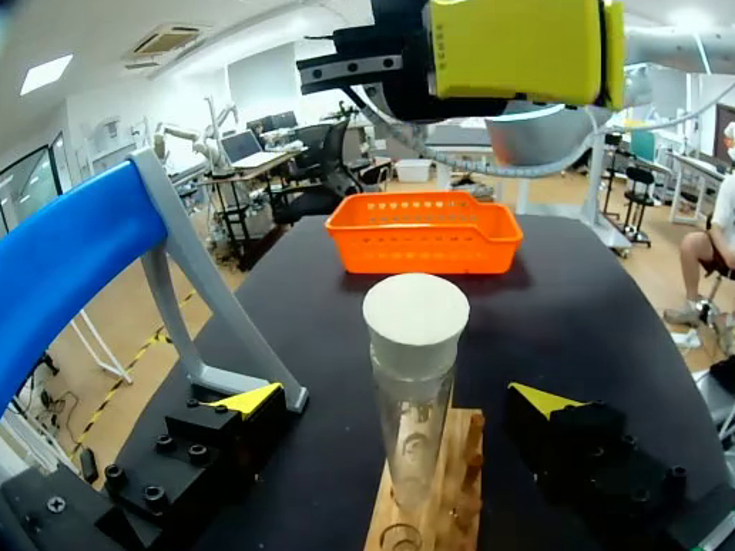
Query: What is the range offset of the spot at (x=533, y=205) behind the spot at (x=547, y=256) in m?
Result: around 1.845 m
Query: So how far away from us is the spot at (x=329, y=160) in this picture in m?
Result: around 1.657 m
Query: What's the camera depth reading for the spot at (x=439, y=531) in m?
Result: around 0.153 m
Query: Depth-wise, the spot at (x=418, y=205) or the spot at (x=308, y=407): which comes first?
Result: the spot at (x=308, y=407)
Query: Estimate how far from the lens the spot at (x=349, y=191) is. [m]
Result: around 1.771 m
